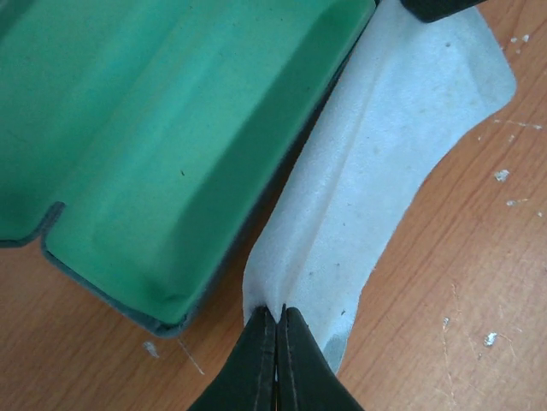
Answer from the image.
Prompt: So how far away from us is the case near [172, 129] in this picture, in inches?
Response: Around 5.6 inches

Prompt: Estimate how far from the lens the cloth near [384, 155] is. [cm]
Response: Around 12.4 centimetres

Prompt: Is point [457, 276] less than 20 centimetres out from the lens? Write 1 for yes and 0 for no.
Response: 1

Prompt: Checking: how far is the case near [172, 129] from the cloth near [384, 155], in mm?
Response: Around 87 millimetres

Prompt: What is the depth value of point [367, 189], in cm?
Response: Around 12.2 centimetres

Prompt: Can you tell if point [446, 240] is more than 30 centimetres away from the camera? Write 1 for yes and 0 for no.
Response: 0

